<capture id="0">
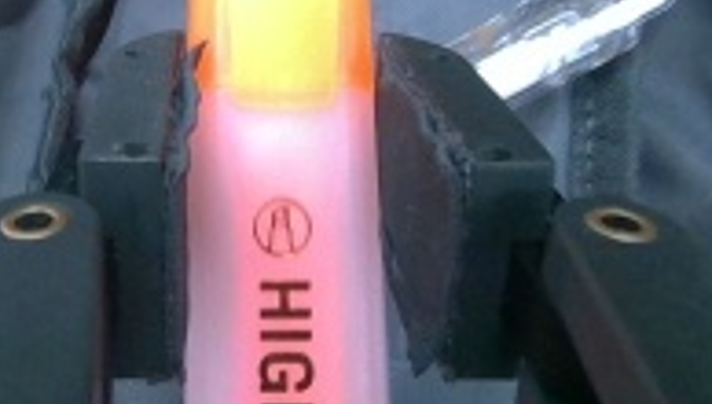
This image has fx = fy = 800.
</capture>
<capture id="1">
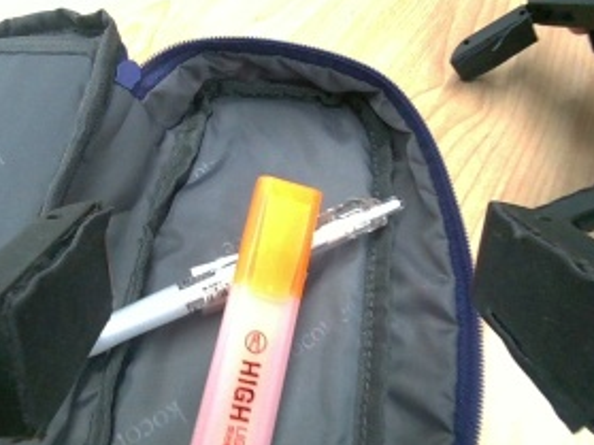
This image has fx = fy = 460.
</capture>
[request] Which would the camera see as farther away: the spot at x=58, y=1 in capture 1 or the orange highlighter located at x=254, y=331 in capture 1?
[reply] The spot at x=58, y=1 in capture 1.
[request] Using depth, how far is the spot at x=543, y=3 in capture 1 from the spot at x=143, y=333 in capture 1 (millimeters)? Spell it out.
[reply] Two hundred forty millimetres.
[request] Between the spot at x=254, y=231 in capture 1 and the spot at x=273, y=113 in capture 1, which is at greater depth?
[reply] The spot at x=273, y=113 in capture 1.
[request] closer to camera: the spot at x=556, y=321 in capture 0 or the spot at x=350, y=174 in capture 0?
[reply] The spot at x=556, y=321 in capture 0.
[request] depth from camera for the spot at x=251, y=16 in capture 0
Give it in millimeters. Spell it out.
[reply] One hundred two millimetres.
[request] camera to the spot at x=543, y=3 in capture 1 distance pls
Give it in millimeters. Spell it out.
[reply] Two hundred thirty-four millimetres.
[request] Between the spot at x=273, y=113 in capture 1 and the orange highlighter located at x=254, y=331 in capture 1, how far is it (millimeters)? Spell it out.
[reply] One hundred twelve millimetres.
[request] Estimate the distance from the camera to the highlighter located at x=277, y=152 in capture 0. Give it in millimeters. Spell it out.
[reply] Ninety-eight millimetres.
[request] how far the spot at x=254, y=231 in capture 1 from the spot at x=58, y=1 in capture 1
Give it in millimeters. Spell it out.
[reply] One hundred ninety-nine millimetres.
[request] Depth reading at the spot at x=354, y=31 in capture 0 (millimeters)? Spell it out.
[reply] One hundred four millimetres.
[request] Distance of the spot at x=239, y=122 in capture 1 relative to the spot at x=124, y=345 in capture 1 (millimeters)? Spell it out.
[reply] One hundred fourteen millimetres.
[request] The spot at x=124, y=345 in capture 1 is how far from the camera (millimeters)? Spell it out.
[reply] One hundred sixty-three millimetres.
